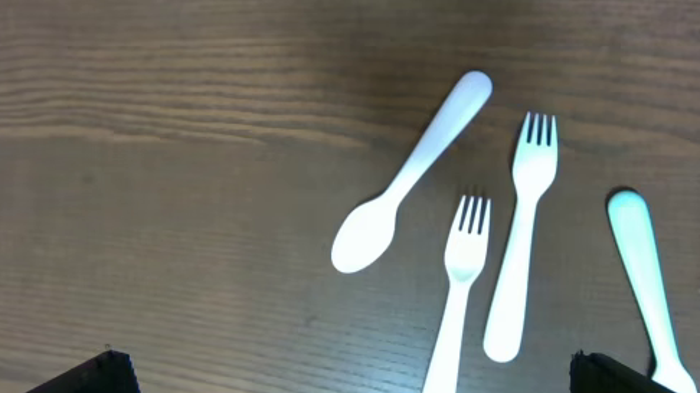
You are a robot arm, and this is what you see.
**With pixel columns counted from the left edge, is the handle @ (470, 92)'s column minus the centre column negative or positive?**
Positive.

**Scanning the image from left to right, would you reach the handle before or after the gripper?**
After.

